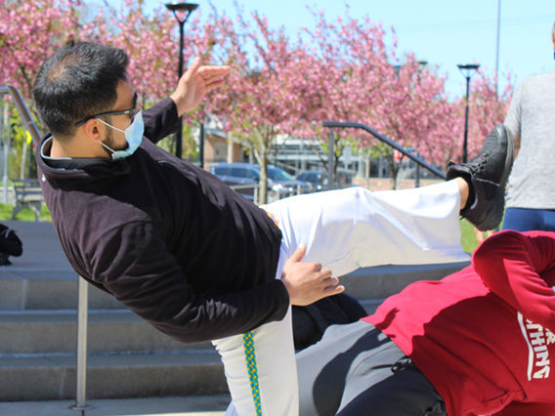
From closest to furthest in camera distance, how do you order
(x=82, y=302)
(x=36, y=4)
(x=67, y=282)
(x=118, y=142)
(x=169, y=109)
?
(x=118, y=142)
(x=169, y=109)
(x=82, y=302)
(x=67, y=282)
(x=36, y=4)

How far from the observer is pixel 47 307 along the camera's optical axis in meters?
5.34

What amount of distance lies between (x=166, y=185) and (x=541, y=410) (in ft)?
4.69

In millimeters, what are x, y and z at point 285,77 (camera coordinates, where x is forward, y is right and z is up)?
(24444, 226, 3619)

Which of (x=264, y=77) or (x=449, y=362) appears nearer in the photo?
(x=449, y=362)

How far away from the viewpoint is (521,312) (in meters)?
2.60

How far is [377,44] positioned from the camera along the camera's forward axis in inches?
1050

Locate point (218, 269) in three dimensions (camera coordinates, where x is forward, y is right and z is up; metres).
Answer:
(2.37, -0.16, -0.17)

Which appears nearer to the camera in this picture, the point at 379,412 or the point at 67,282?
the point at 379,412

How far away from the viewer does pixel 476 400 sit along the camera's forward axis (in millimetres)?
2647

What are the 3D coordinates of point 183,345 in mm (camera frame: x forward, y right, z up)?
(5133, -557, -810)

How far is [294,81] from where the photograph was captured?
24260 mm

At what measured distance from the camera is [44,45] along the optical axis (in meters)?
20.3

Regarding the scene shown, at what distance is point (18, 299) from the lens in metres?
5.27

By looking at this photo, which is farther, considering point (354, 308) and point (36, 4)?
point (36, 4)

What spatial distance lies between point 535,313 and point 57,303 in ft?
11.6

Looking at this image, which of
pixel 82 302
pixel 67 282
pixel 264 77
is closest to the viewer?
pixel 82 302

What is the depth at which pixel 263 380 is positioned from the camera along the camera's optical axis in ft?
8.04

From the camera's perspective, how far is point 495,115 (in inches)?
1317

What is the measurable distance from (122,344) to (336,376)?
256 centimetres

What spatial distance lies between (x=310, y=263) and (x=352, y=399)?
49 centimetres

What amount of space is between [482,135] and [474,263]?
31.5 metres

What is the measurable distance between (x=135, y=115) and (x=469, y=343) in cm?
121
